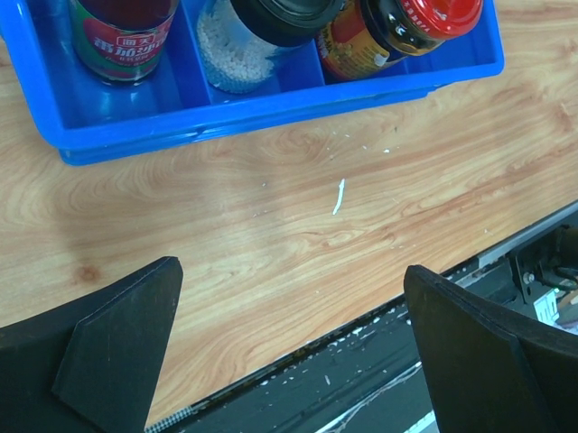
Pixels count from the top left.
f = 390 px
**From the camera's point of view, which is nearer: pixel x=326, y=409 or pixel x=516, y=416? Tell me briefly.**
Between pixel x=516, y=416 and pixel x=326, y=409, the nearer to the camera turns out to be pixel x=516, y=416.

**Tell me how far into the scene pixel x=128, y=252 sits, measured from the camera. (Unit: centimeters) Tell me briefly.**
The camera sees pixel x=128, y=252 at a depth of 26.8 cm.

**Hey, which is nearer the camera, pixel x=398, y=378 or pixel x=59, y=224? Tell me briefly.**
Looking at pixel x=398, y=378 and pixel x=59, y=224, the camera sits closer to pixel x=59, y=224.

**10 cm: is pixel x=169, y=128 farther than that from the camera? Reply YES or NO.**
YES

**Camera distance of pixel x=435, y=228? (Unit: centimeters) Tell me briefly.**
The depth of pixel x=435, y=228 is 40.3 cm.

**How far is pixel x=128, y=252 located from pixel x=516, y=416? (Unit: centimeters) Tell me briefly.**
The straight-line distance between pixel x=128, y=252 and pixel x=516, y=416 is 24.9 cm.

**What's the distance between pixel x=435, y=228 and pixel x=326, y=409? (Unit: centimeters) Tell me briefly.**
Between pixel x=435, y=228 and pixel x=326, y=409, the distance is 20.7 cm.

